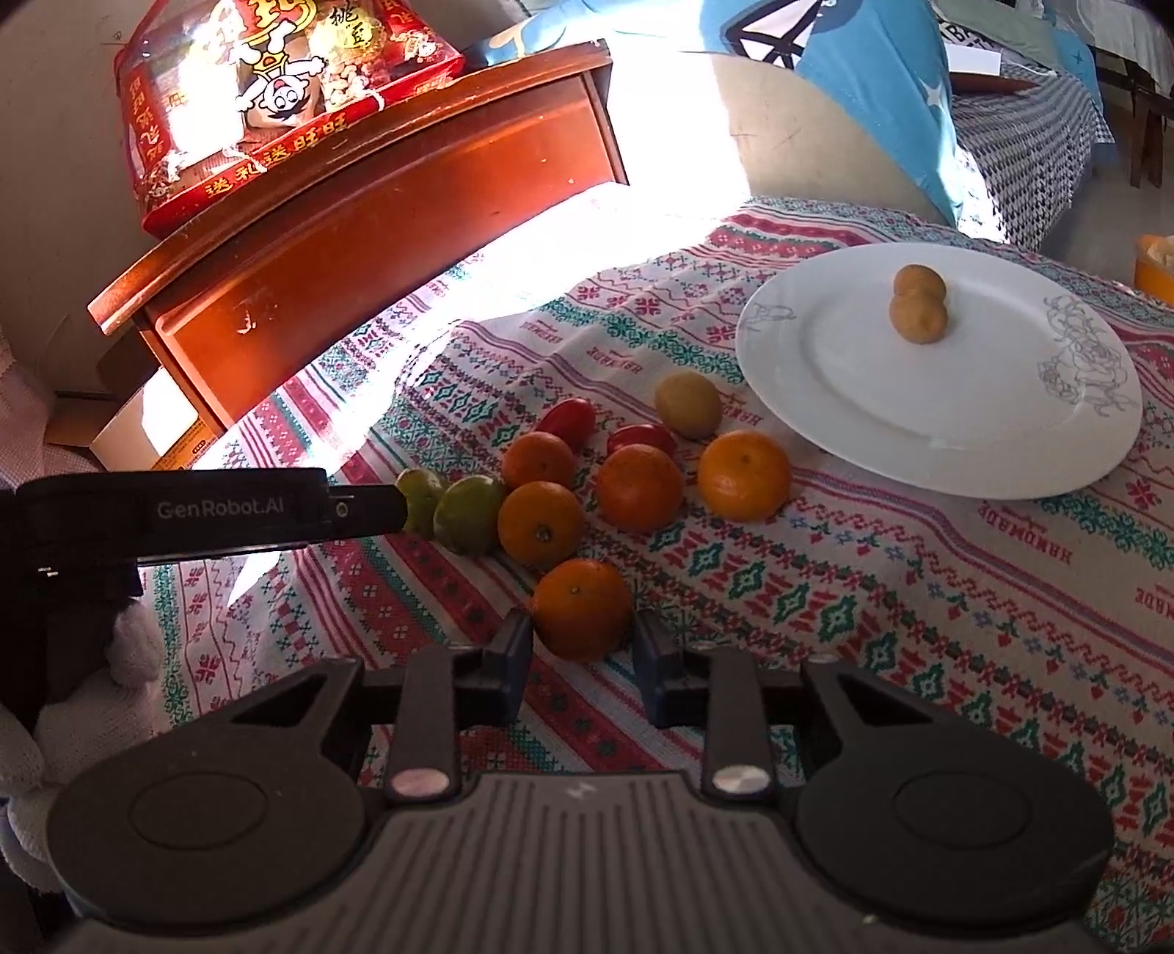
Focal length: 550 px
Input: Could you tell me the width of the separate orange at 743,472?
(A) 0.6 inches
(B) 0.3 inches
(C) 0.1 inches
(D) 1.3 inches
Output: (D)
Input: What is the depth value of the white plate?
(A) 17.5 inches
(B) 10.9 inches
(C) 6.8 inches
(D) 4.2 inches
Output: (C)
Input: Work out how far the separate orange at 743,472 is from the camera's viewpoint.
(A) 12.9 inches
(B) 7.0 inches
(C) 3.8 inches
Output: (B)
Input: Roughly how far is the separate orange at 743,472 from the red snack bag at 226,87 in the actual scene?
(A) 12.9 inches
(B) 24.3 inches
Output: (B)
Input: Determine the distance from the green fruit at 462,521 to the white plate at 1025,402.
(A) 3.1 inches
(B) 9.5 inches
(C) 5.4 inches
(D) 1.8 inches
Output: (B)
